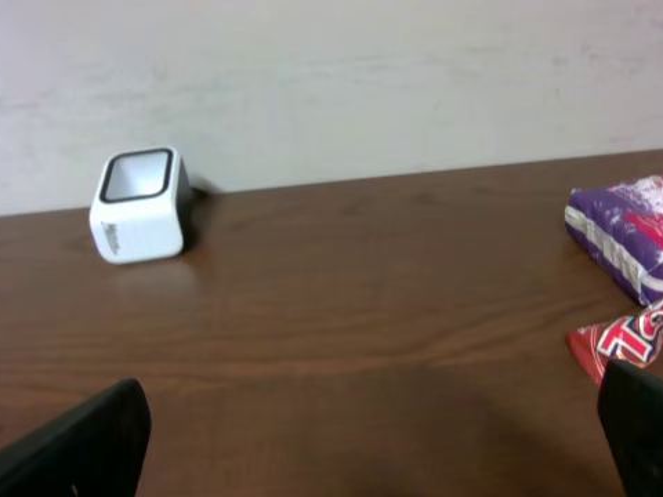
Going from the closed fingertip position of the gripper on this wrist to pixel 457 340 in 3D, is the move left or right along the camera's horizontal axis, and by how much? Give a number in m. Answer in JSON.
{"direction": "right", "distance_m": 0.091}

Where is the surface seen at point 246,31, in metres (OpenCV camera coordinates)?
(-0.096, -0.249, 0.518)

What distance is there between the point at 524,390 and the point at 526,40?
0.423 m

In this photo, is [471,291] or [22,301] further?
[22,301]

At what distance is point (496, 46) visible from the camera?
52.0 cm

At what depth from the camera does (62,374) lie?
0.364 metres

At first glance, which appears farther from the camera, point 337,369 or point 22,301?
point 22,301

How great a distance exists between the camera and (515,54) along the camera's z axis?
0.524 metres

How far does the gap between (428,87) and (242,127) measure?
24.0cm

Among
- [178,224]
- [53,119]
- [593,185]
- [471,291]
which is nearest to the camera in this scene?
[471,291]

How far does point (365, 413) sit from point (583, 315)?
19.1cm

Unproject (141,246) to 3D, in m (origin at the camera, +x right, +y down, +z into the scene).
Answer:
(-0.198, -0.002, 0.484)

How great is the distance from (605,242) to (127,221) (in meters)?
0.453

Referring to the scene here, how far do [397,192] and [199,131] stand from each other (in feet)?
0.865

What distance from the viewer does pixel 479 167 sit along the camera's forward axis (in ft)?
1.982

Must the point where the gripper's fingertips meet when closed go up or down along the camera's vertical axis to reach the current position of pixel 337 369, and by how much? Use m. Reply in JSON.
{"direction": "down", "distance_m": 0.054}

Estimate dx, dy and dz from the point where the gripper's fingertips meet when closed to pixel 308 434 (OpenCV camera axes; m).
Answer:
(-0.020, 0.083, 0.191)

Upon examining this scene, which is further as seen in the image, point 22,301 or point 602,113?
point 602,113

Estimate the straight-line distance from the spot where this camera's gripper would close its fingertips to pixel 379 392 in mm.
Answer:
222

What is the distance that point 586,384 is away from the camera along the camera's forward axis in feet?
0.940

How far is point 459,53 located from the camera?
525mm

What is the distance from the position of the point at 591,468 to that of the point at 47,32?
0.659m

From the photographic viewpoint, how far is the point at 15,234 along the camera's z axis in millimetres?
595

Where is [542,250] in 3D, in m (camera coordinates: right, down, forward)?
(0.205, 0.002, 0.423)

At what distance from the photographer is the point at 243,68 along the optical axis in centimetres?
54.0

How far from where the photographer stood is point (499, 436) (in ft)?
0.866

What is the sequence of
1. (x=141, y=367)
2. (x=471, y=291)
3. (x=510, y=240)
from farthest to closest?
(x=510, y=240) → (x=471, y=291) → (x=141, y=367)
